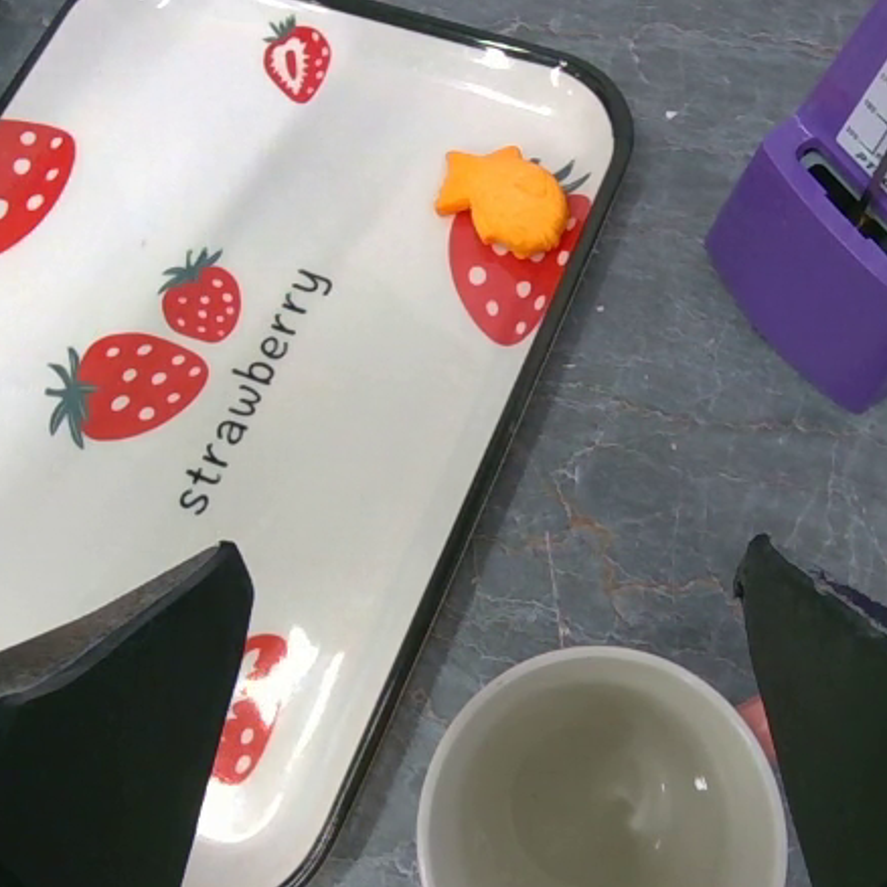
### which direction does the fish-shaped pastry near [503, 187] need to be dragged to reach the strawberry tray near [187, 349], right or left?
left

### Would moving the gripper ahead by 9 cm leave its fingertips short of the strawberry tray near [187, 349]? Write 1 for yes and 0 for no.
1

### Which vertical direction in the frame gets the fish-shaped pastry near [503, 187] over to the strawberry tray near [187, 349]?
down

